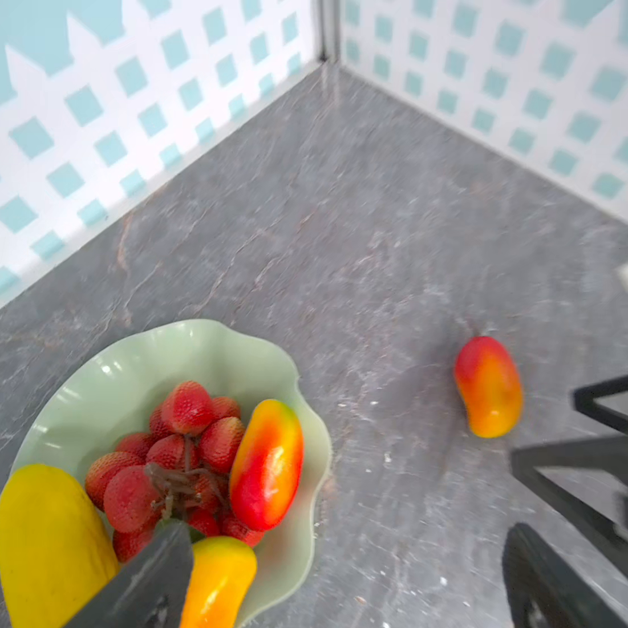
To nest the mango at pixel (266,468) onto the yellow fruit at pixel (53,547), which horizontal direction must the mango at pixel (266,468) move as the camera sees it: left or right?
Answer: left
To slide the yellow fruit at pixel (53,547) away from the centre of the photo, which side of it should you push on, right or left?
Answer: right
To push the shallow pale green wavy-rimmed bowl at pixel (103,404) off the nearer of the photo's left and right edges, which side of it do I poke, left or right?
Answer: right
